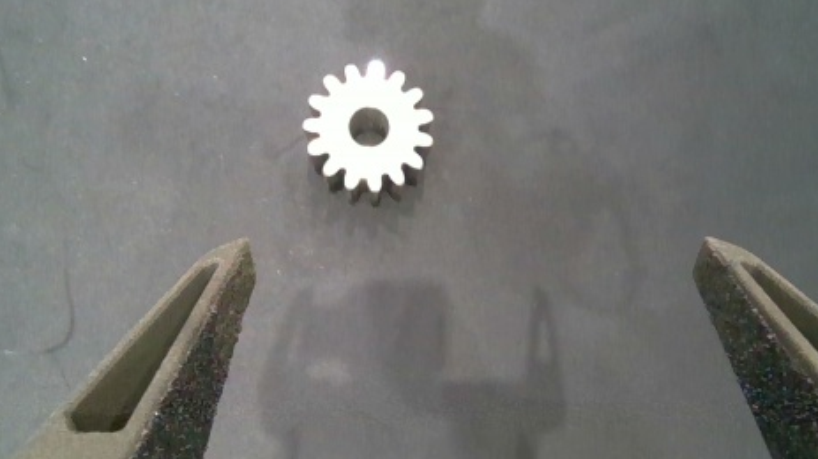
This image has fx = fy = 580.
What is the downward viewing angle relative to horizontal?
83 degrees
